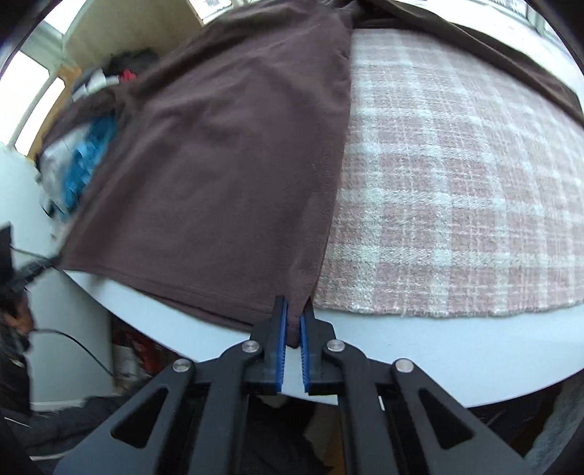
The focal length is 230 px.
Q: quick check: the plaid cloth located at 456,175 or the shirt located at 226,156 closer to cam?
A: plaid cloth
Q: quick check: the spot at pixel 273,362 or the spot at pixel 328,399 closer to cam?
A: spot at pixel 273,362
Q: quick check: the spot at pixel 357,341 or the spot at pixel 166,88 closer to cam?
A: spot at pixel 357,341
